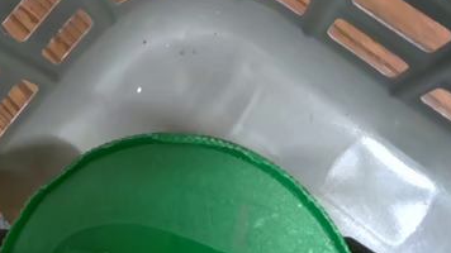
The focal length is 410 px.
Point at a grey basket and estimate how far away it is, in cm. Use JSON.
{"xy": [213, 63], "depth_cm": 15.4}
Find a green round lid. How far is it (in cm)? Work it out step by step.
Pixel: (176, 242)
Endpoints: (8, 235), (340, 235)
Size in the image = 340 - 8 = 332 px
Real size ~ 5.8 cm
Distance = focal length * real size / size in the image = 410 * 5.8 / 332 = 7.2 cm
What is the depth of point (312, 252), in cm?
6.9
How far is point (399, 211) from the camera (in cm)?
13.9
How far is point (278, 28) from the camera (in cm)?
14.8
